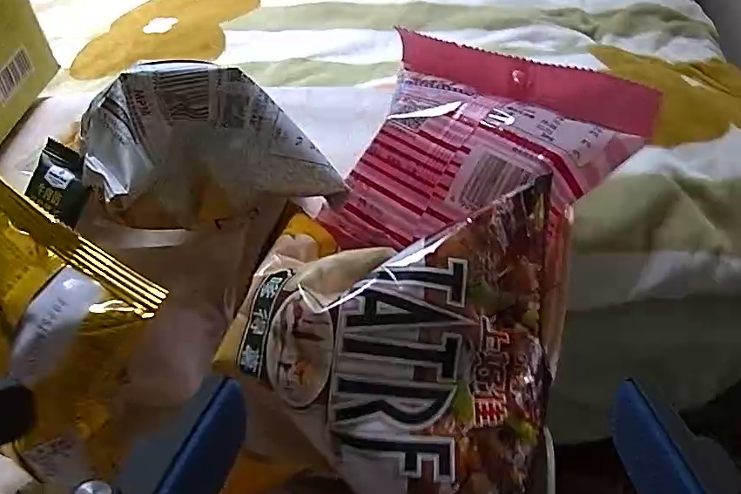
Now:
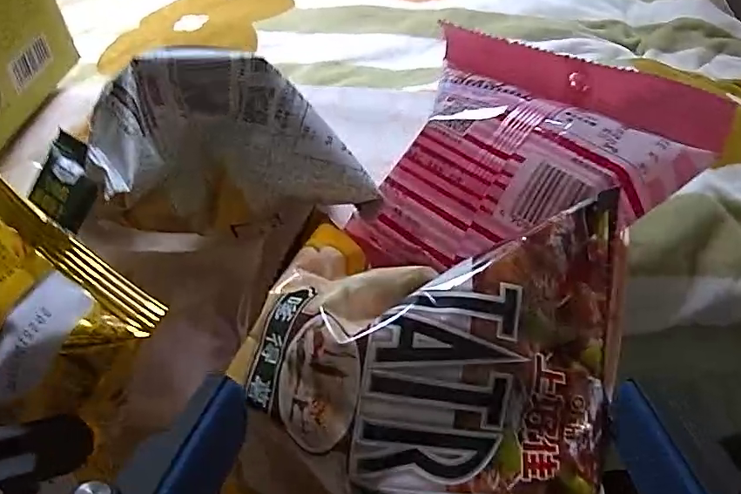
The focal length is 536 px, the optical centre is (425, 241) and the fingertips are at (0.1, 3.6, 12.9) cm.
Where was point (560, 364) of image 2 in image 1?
[504, 325]
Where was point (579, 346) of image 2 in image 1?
[520, 309]
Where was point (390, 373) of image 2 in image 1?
[359, 336]
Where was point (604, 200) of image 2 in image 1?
[540, 184]
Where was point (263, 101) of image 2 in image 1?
[239, 108]
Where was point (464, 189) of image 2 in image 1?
[419, 179]
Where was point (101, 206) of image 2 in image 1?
[97, 207]
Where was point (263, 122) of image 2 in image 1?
[240, 127]
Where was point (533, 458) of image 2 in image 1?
[483, 406]
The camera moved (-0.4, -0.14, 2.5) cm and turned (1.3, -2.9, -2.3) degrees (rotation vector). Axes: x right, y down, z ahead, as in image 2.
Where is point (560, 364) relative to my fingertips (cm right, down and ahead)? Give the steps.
Match in image 1: (504, 325)
Lens distortion: too large to triangulate
Depth by eye ≈ 12.5 cm
Right of the camera ≈ 3.3 cm
Down from the camera ≈ 3.0 cm
Offset = (right, down, depth) − fingertips = (3.3, 3.0, 12.5) − (0.1, 3.6, 12.9) = (3.2, -0.6, -0.4) cm
Is that point where the fingertips would close? maybe
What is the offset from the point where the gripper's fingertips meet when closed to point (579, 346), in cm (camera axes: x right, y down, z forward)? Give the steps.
Match in image 1: (520, 309)
Lens distortion: too large to triangulate
Depth by eye ≈ 12.8 cm
Right of the camera ≈ 3.9 cm
Down from the camera ≈ 2.6 cm
Offset = (right, down, depth) − fingertips = (3.9, 2.6, 12.8) − (0.1, 3.6, 12.9) = (3.8, -1.0, -0.1) cm
Is that point where the fingertips would close? maybe
